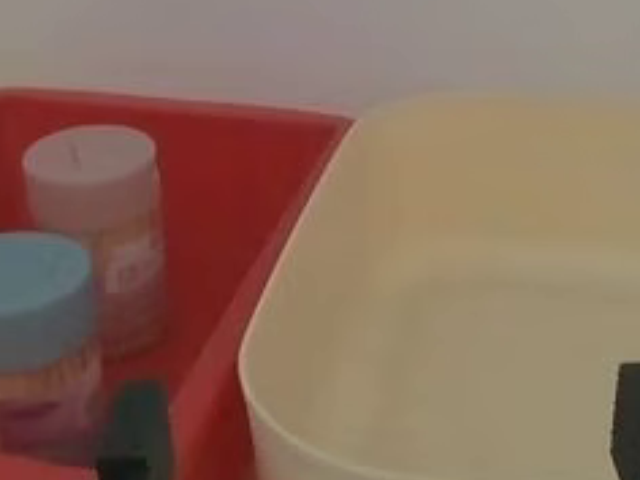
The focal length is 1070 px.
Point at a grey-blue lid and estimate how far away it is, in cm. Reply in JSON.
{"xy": [12, 305], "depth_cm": 31.3}
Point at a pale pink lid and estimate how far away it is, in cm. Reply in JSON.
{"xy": [90, 177], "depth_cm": 38.2}
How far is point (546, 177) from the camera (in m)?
0.471
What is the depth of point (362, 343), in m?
0.423
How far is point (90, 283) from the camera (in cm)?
33.4
